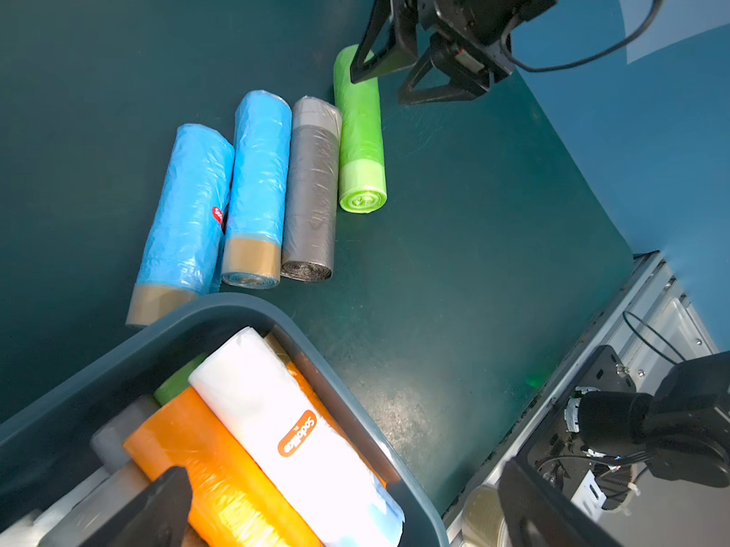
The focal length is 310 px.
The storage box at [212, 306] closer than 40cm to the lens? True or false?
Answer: True.
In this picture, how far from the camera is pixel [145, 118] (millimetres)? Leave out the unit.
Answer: 252
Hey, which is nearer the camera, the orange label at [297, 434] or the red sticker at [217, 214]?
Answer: orange label
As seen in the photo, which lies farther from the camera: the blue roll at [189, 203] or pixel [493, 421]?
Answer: pixel [493, 421]
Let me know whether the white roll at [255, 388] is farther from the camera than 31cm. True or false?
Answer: False.
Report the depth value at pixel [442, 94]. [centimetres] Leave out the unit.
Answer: 25.7
